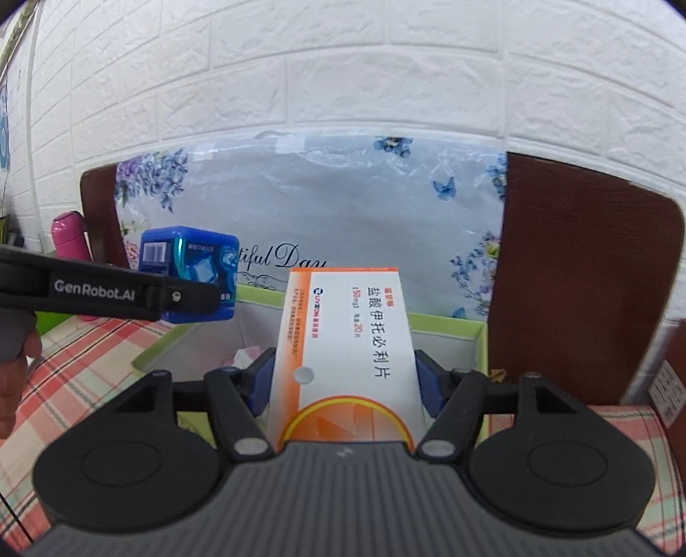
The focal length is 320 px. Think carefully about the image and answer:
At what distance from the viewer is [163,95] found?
307 mm

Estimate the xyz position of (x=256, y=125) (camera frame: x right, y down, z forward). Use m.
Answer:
(-0.090, -0.158, 0.291)

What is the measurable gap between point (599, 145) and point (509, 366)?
0.233m

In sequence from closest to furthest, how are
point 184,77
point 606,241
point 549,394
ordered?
point 549,394, point 606,241, point 184,77

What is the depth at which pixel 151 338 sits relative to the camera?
0.401 metres

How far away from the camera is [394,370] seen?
0.407 ft

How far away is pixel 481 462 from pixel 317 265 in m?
0.266

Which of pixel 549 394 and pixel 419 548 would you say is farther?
pixel 549 394

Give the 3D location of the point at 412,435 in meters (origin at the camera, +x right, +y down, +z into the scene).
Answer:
(0.024, 0.056, 0.103)

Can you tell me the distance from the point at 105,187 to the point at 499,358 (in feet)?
1.904

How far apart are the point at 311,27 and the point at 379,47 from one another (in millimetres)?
71

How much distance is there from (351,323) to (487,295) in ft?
0.568

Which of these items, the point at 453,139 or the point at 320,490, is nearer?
the point at 320,490

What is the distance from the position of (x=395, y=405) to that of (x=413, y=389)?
1.1 cm

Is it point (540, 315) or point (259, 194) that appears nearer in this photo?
point (540, 315)

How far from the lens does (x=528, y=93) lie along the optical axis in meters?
0.202

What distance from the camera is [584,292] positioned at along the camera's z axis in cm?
23.0

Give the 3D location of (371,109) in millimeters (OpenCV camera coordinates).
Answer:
(24, -150, 254)

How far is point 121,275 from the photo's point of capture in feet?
0.313

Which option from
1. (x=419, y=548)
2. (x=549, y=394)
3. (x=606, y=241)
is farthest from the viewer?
(x=606, y=241)

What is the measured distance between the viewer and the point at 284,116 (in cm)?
27.9

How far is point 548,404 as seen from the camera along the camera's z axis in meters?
0.072

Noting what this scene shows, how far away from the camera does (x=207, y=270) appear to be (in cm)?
18.3
